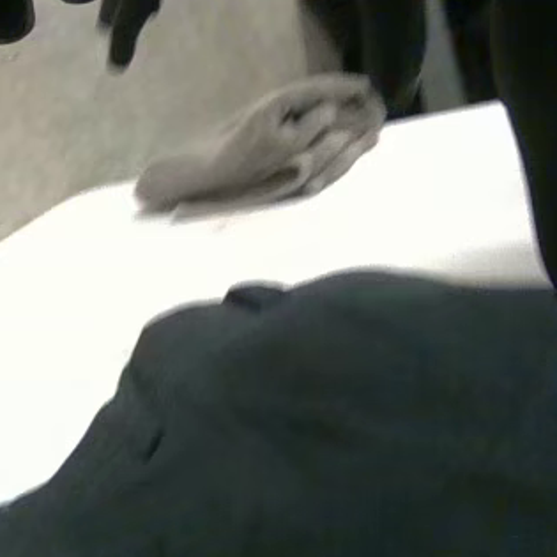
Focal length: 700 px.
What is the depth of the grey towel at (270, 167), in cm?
63.8
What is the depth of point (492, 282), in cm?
37.8
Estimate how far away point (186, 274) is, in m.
0.549
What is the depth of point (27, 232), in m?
0.889
